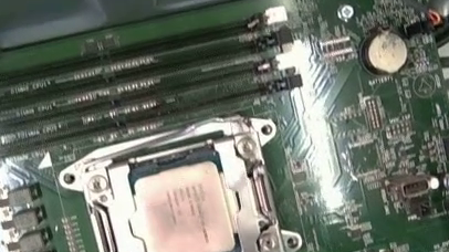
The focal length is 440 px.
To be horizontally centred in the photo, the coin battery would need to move left.
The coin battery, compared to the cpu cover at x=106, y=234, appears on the right side in the image.
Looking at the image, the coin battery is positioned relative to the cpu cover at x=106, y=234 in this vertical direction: up.
